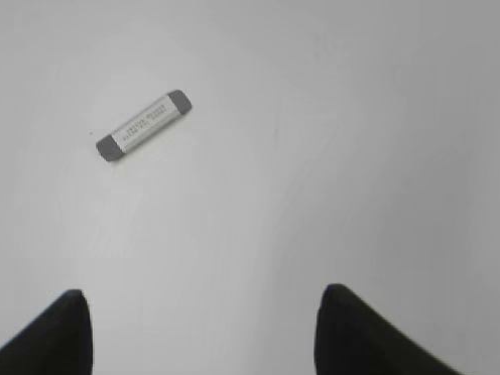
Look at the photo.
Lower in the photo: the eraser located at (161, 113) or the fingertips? the fingertips
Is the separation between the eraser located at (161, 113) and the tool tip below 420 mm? yes
